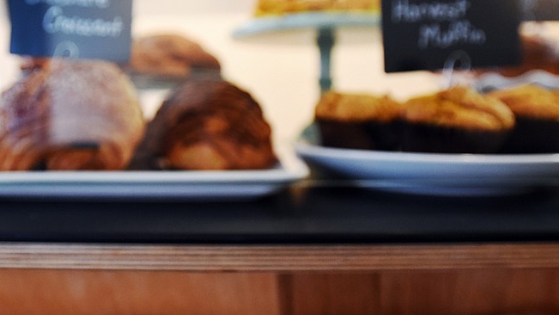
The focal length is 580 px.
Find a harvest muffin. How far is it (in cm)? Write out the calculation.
Pixel: (455, 122)
Edges: (399, 123), (514, 120)
Apparent span = sqrt((514 - 399)^2 + (123 - 120)^2) = 115 px
Real span ≈ 7.6 cm
Distance from the camera = focal length * real span / apparent span = 580 * 7.6 / 115 = 38.3 cm
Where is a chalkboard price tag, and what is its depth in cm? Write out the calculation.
Pixel: (450, 21)
Edges: (380, 27), (519, 15)
Apparent span = sqrt((519 - 380)^2 + (27 - 15)^2) = 140 px
Real span ≈ 9.4 cm
Distance from the camera = focal length * real span / apparent span = 580 * 9.4 / 140 = 38.9 cm
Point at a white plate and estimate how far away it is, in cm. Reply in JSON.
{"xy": [118, 182], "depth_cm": 35.1}
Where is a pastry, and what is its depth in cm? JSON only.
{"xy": [62, 120], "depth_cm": 37.1}
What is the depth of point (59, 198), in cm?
37.3
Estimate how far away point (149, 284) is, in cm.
37.3
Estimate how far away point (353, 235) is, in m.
0.30
